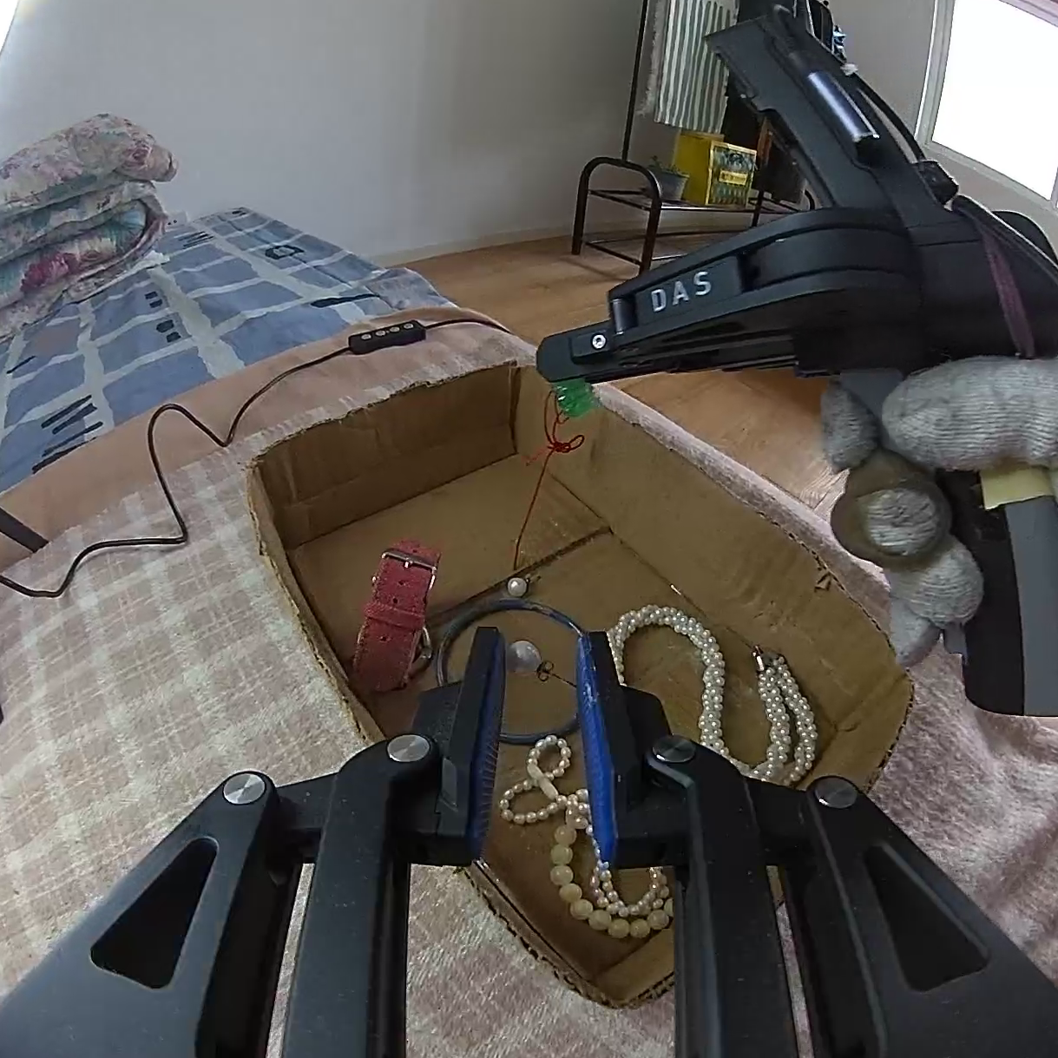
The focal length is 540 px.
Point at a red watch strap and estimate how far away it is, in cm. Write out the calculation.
Location: (392, 622)
Endpoints: (365, 610), (424, 624)
Span in the image = √((424 − 365)² + (624 − 610)²) = 61 px
Physical span ≈ 2.1 cm
Depth = focal length × physical span / span in the image = 540 × 2.1 / 61 = 18.6 cm
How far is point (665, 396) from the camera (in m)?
1.072
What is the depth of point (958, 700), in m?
0.213
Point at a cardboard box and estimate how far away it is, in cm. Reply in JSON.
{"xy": [440, 466], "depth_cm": 29.9}
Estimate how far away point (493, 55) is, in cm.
126.7
